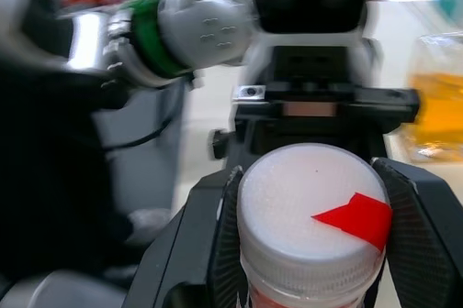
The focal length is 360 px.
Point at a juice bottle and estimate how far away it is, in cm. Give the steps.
Location: (311, 271)
Opposite edges: (241, 255), (381, 261)
Size in pixels = sqrt((381 - 241)^2 + (261 - 255)^2) = 140 px
True size ≈ 3.1 cm
Depth = focal length * true size / size in pixels = 360 * 3.1 / 140 = 8.0 cm
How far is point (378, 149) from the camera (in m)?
0.137
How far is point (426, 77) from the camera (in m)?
0.328
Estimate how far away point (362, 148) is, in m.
0.143
